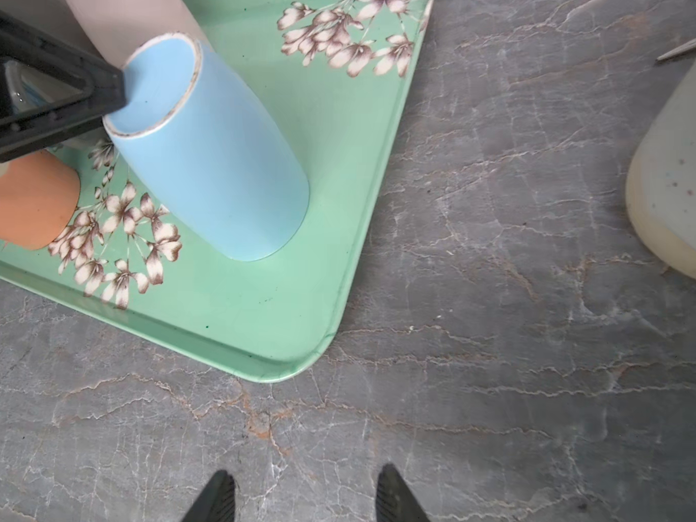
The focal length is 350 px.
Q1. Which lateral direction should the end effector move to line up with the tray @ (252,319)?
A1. left

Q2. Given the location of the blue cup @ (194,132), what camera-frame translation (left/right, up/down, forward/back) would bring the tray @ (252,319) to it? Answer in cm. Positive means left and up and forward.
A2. +1.8, +8.7, -6.3

